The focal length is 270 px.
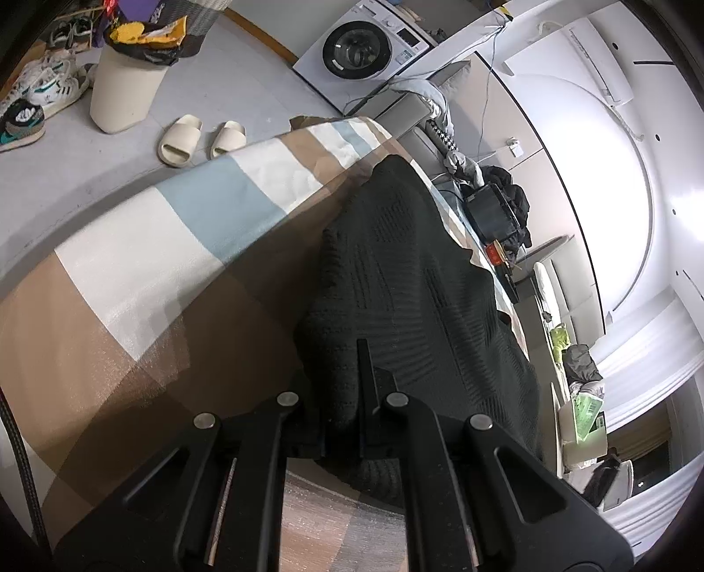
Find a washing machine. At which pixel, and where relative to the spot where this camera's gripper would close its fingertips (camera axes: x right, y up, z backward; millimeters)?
(361, 48), offset (134, 1841, -1433)

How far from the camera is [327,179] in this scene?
24.9 centimetres

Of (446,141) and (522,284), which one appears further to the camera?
(522,284)

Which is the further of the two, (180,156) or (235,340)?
(180,156)

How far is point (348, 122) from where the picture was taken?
0.363 meters

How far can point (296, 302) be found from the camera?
0.163m

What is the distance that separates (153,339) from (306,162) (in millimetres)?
203

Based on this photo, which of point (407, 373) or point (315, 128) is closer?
point (407, 373)

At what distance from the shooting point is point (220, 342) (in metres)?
0.120

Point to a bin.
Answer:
(125, 83)

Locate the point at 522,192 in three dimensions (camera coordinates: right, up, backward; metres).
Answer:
(1.724, 0.830, -2.125)

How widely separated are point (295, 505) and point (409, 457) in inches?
3.79

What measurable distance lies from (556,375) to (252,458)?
122.1cm

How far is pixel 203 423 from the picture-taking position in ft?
0.214

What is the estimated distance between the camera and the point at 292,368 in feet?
0.466

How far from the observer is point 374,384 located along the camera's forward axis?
0.089 meters

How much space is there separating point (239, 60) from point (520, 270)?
3.606 m

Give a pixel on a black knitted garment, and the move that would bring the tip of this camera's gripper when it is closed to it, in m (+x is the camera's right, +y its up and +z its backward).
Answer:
[409, 281], offset (0.051, 0.033, -0.078)

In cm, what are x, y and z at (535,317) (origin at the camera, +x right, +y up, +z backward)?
(87.1, -17.5, -100.5)

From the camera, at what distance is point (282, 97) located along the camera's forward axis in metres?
1.450
